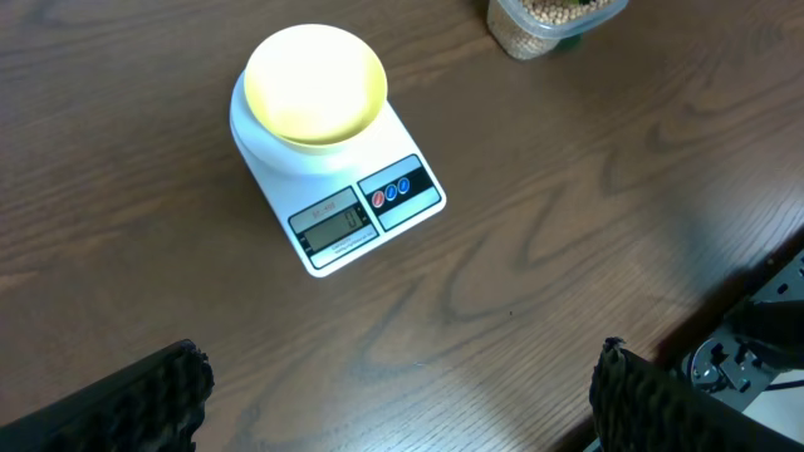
Question for the scene: gripper goes 80 cm ahead in its facing direction — is the bowl at [315, 86] still beyond it?
Answer: no
Relative to the gripper, is the bowl at [315, 86] on the left?
Answer: yes
Should the arm shift up or down, in the image from its camera, to be aimed at the bowl at [315, 86]?
Answer: up
